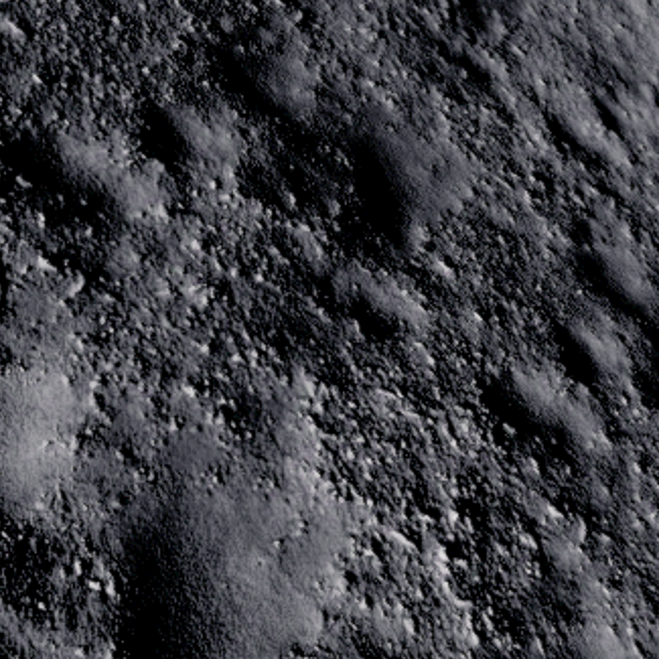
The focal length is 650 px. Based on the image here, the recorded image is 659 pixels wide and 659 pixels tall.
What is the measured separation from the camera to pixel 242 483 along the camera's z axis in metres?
4.36

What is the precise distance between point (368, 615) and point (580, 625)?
1598mm

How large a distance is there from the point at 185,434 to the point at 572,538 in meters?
2.97

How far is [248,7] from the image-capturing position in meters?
6.91

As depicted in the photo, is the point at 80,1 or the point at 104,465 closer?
the point at 104,465

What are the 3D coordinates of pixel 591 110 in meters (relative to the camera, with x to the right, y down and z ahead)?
(3.45, -2.87, 8.18)

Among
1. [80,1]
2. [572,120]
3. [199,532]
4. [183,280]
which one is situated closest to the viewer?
[199,532]

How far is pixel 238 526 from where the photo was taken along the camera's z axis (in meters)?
4.21

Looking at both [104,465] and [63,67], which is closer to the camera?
[104,465]

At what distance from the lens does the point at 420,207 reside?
20.6 ft

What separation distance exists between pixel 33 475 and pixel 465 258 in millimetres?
3974

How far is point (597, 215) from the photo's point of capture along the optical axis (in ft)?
23.4

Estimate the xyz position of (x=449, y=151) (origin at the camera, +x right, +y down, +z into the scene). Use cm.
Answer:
(132, -192, 690)

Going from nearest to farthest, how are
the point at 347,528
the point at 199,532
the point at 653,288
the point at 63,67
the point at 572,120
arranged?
the point at 199,532
the point at 347,528
the point at 63,67
the point at 653,288
the point at 572,120

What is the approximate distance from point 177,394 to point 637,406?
4.08 m

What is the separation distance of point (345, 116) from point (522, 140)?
2234 millimetres

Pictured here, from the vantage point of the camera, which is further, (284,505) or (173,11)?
(173,11)

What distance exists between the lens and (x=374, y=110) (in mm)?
6815

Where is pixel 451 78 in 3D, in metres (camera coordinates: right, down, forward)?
(1.47, -2.97, 7.57)

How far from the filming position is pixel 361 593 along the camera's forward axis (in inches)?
165

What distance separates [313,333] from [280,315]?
288 mm

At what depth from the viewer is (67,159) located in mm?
5200

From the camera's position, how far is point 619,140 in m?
8.04
